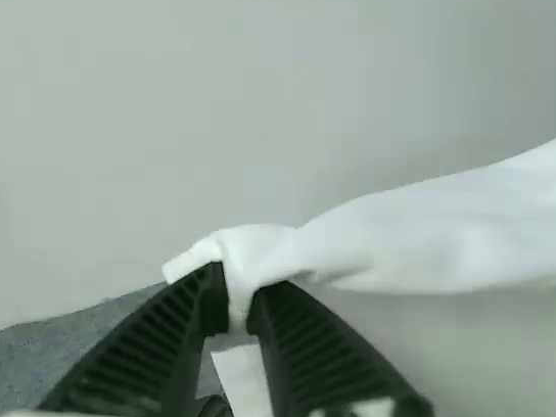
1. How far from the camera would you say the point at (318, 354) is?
9.7cm
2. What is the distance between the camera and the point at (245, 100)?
53.5cm
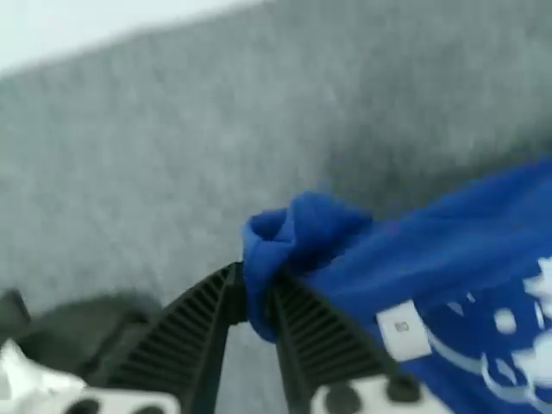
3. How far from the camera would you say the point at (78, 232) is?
28.3cm
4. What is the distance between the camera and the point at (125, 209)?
28.2cm
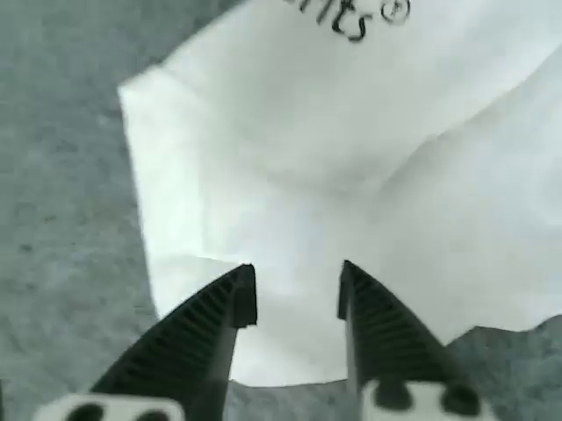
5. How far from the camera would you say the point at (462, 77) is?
16.9cm
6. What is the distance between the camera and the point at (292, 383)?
19.7cm
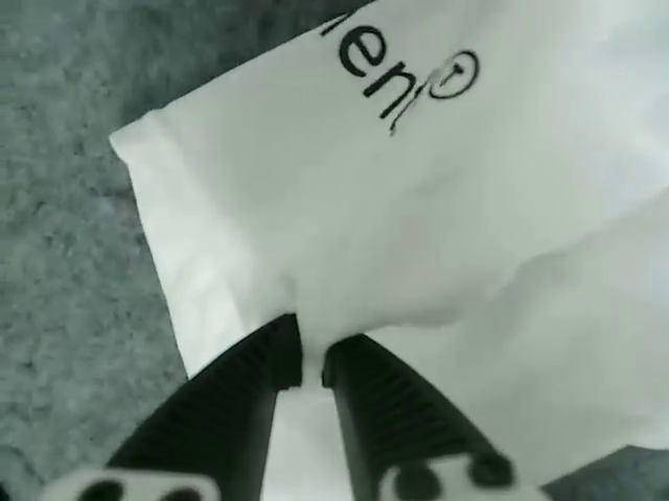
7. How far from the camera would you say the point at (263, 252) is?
15.1cm
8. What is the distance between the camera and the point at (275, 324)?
14.1cm
